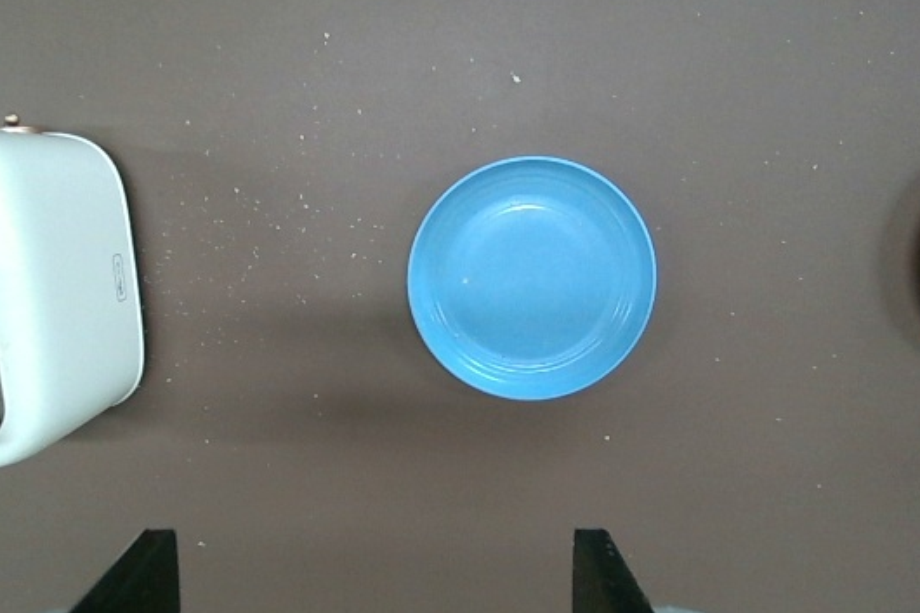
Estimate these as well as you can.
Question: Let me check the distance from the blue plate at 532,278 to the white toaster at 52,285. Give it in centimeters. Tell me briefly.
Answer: roughly 35.4 cm

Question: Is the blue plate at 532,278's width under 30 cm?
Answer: Yes

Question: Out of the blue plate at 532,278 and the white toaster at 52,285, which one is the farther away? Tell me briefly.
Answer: Farther: the blue plate

